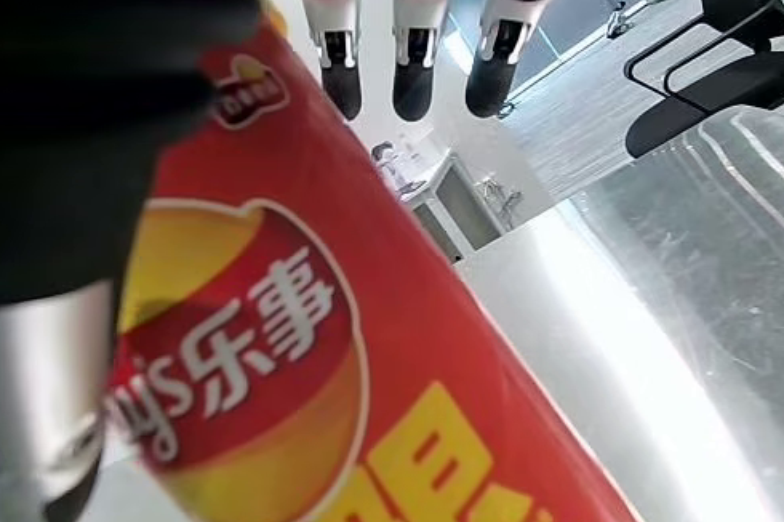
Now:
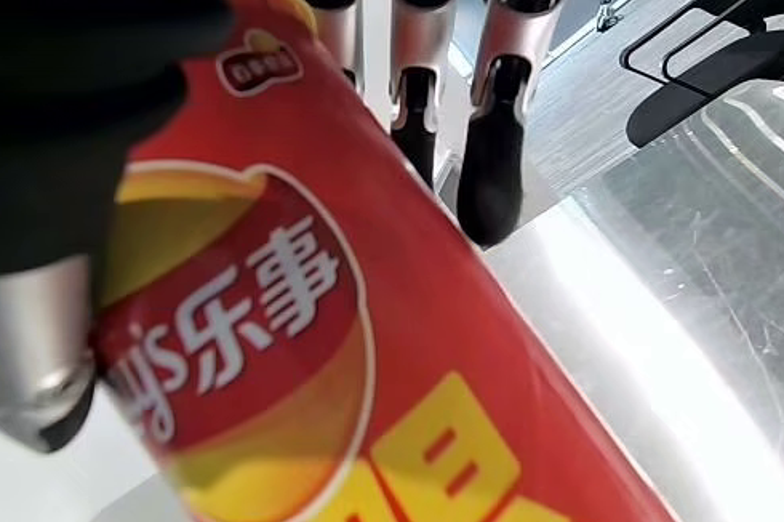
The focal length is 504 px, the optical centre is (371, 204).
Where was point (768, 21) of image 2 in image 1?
[773, 42]
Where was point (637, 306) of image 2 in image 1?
[600, 320]
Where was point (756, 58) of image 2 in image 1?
[757, 78]
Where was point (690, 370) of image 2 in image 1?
[639, 386]
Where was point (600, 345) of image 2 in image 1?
[562, 355]
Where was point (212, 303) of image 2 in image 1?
moved
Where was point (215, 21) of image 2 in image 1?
on the gripper
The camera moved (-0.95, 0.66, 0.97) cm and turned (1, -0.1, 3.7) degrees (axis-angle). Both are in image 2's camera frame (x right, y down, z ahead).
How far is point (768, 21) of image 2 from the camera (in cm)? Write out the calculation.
Same point in image 1: (773, 42)
Lens distortion: small
Corrected for the turn = (773, 42) rotated by (-1, 0.1, -3.7) degrees = (761, 26)
Shift in x = 761 - 768 = -7 px, too small to triangulate
Depth: about 135.1 cm
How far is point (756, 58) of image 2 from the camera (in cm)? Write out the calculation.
Same point in image 1: (757, 78)
Lens distortion: small
Corrected for the turn = (757, 78) rotated by (-1, 0.1, -3.7) degrees = (748, 63)
Shift in x = 748 - 756 = -8 px, too small to triangulate
Depth: about 116.8 cm
